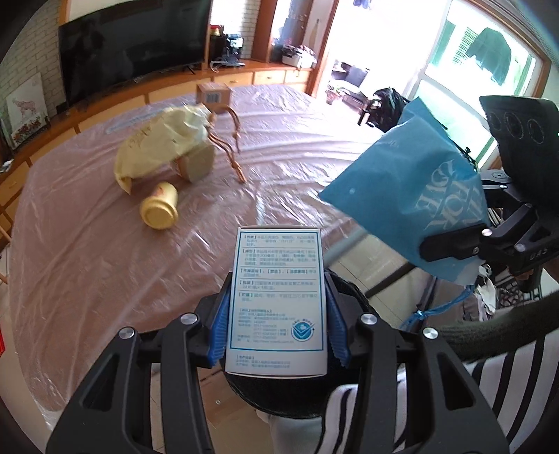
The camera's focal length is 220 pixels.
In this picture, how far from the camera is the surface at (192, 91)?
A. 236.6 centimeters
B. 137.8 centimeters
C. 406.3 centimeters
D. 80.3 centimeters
B.
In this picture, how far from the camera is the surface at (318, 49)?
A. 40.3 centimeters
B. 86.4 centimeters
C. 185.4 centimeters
C.
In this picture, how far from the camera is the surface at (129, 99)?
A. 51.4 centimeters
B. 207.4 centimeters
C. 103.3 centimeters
C.
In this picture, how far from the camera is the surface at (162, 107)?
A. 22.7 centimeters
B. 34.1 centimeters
B.
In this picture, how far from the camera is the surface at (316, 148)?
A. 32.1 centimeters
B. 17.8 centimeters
A.
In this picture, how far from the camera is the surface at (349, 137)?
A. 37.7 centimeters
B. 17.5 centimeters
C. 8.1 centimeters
A.
